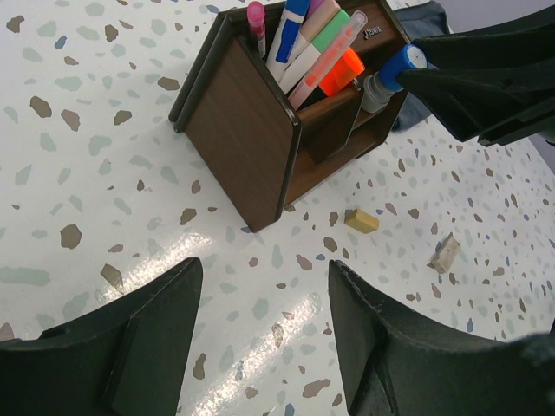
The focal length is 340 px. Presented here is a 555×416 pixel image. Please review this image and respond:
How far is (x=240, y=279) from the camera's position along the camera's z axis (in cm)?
30.6

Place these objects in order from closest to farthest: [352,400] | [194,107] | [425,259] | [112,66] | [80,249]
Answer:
[352,400]
[80,249]
[194,107]
[112,66]
[425,259]

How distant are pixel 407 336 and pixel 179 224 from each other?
0.256m

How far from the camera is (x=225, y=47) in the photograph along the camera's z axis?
0.225 metres

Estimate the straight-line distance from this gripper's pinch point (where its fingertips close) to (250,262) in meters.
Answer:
0.171

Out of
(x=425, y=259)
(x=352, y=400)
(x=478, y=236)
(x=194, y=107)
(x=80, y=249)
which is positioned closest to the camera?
(x=352, y=400)

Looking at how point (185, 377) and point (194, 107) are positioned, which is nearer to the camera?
point (185, 377)

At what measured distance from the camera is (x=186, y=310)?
12.2 centimetres

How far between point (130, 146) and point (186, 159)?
0.164 feet

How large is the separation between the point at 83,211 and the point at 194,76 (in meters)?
0.137

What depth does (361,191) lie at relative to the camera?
1.351 ft

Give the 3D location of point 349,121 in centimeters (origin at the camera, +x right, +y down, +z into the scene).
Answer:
(5.5, -7.4, 28.2)

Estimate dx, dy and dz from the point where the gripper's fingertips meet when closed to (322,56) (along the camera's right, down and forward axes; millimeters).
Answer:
(31, -113, 44)

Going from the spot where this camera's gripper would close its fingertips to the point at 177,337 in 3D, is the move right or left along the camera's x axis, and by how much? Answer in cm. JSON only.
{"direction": "left", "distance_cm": 2.7}

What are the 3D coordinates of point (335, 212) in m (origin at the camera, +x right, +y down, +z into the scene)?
(0.059, 0.002, 0.382)

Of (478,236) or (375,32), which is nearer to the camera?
(375,32)

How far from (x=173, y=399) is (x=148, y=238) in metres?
0.191

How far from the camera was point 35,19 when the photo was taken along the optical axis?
11.61 inches

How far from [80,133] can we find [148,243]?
110 millimetres

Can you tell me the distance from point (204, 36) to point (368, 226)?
0.280 meters

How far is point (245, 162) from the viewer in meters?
0.275

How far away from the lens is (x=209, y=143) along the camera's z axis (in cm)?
30.2

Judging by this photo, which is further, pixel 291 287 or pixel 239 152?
pixel 291 287

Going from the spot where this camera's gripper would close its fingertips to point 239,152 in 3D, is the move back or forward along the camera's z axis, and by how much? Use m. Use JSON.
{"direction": "forward", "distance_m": 0.127}

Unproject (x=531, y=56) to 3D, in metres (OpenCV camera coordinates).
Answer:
(0.182, -0.113, 0.246)

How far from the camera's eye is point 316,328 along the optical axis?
32.6 cm

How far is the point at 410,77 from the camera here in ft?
0.891
